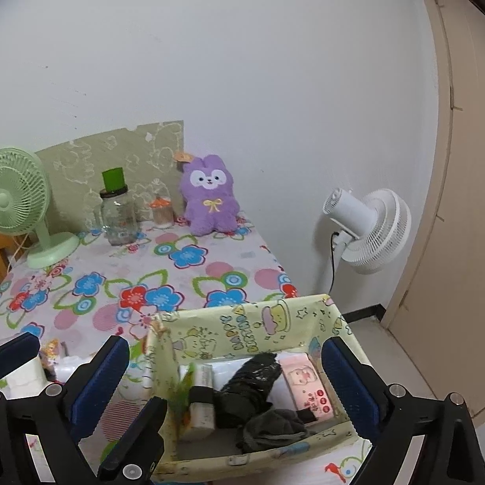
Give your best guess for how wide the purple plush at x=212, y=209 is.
120 mm
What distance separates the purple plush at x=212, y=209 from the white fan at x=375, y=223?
473 mm
